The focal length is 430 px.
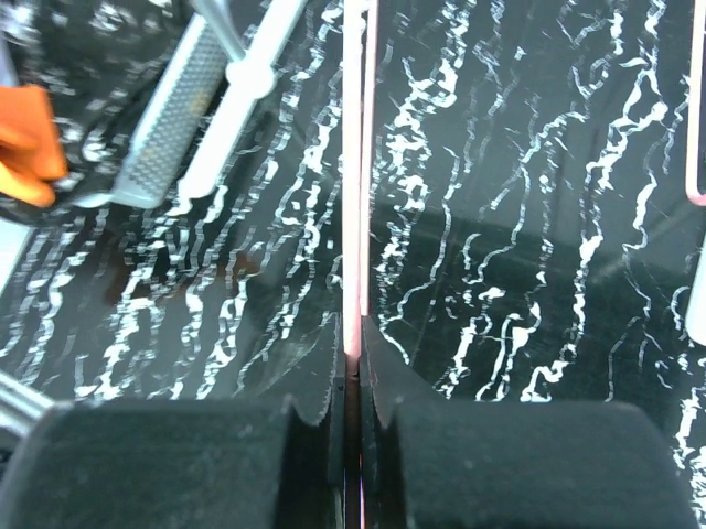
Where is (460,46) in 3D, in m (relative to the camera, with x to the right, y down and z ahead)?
(0.125, -0.269, 0.518)

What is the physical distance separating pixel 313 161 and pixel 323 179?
3.0 centimetres

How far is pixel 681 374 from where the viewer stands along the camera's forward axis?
0.37m

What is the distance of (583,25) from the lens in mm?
482

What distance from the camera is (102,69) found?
0.55 meters

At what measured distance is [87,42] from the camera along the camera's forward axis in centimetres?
53.5

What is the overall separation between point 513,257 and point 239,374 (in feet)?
1.04

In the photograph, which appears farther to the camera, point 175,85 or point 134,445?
point 175,85

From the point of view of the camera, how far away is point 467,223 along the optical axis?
45.5cm

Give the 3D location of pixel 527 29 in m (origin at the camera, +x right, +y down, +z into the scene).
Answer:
(0.200, -0.281, 0.500)

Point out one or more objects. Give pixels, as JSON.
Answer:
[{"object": "pink hanger", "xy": [354, 220]}]

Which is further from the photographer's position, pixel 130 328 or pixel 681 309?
pixel 130 328

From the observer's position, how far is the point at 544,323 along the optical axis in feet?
1.34

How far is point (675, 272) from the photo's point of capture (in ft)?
1.28

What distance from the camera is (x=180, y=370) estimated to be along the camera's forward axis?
0.50 m

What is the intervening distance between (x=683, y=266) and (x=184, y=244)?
21.28 inches

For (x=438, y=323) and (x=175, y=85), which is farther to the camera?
(x=175, y=85)

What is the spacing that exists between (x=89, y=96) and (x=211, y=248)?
0.26 m
